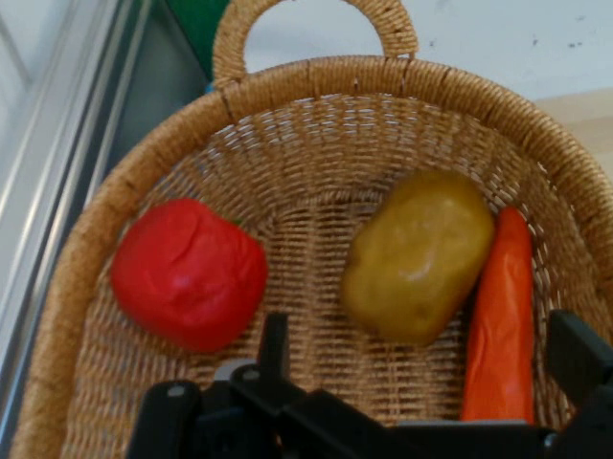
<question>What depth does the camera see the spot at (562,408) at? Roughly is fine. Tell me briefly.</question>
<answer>261 mm.</answer>
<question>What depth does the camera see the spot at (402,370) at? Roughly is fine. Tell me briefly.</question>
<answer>291 mm.</answer>
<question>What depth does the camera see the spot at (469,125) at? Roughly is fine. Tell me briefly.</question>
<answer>297 mm.</answer>
